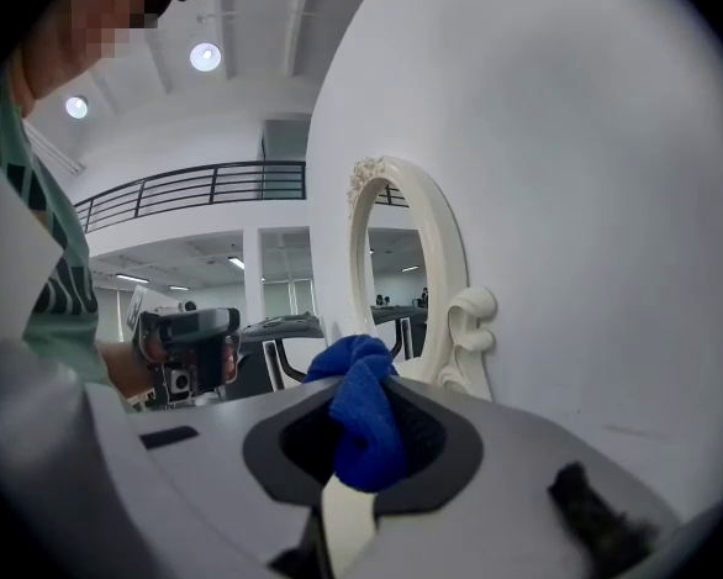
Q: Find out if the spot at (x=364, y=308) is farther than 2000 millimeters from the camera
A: No.
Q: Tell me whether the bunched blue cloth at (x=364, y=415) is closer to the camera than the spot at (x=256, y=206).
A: Yes.
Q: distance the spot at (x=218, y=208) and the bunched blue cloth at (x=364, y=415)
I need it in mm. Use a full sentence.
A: The straight-line distance between the spot at (x=218, y=208) and the bunched blue cloth at (x=364, y=415) is 3518 millimeters.
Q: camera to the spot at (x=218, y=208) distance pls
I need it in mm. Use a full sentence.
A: From the viewpoint of this photo, the spot at (x=218, y=208) is 2416 millimeters away.
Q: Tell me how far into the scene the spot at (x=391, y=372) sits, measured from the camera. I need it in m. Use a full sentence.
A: From where the picture was taken, the spot at (x=391, y=372) is about 0.101 meters away.
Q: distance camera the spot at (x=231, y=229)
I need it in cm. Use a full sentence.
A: The distance from the camera to the spot at (x=231, y=229) is 244.9 centimeters.
